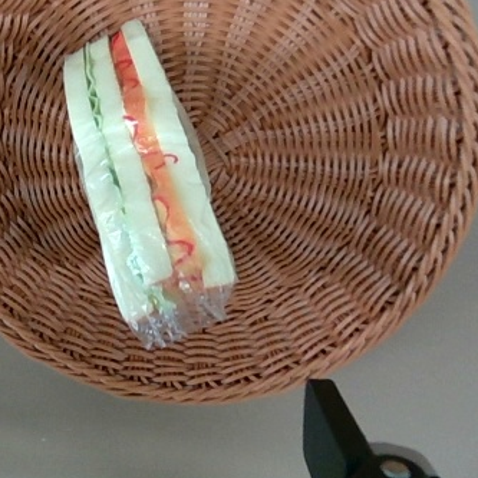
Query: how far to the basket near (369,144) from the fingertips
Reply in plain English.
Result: The basket near (369,144) sits 214mm from the gripper's fingertips.
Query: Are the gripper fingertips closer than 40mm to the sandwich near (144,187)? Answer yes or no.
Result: No.
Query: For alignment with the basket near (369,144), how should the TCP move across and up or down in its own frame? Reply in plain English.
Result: To line the gripper up with the basket near (369,144) in its own frame, it should move 118mm right and 62mm up.
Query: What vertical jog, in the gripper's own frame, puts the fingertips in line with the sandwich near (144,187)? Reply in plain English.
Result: The TCP, moving up or down in the gripper's own frame to center on the sandwich near (144,187), needs to go 48mm up.
